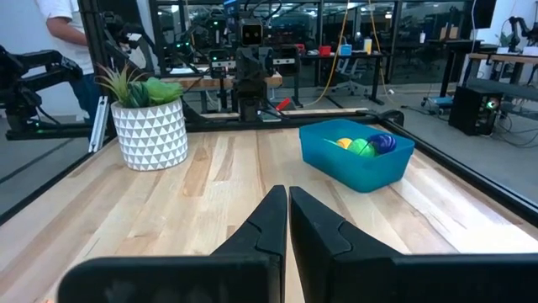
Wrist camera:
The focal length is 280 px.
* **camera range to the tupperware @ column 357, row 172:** 43.1cm.
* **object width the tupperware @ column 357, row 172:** 19.4cm.
